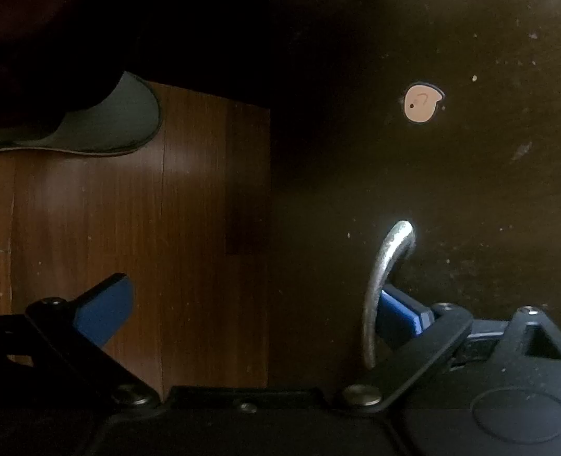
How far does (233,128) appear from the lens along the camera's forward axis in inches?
20.47

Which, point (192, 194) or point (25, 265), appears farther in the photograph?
point (192, 194)

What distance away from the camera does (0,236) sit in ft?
1.084

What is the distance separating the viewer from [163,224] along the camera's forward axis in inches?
17.77

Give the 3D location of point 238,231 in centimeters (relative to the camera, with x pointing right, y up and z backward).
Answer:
(-5.6, -0.5, -52.0)

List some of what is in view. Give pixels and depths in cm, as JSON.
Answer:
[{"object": "wooden floor", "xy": [37, 246], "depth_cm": 35.5}]

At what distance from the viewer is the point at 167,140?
0.458 meters

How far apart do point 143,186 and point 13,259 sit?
176 millimetres

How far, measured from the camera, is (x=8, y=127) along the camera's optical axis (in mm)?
297

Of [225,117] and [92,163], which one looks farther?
[225,117]

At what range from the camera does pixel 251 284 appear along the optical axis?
532mm

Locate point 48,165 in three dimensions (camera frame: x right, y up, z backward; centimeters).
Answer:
(-25.1, 6.4, -36.5)

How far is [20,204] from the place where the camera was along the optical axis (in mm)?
345

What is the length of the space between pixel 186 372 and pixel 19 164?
1.048 ft

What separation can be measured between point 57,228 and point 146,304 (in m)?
0.137

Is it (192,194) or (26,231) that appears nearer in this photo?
(26,231)

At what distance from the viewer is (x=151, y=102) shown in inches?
16.52

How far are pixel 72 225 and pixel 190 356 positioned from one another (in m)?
0.218
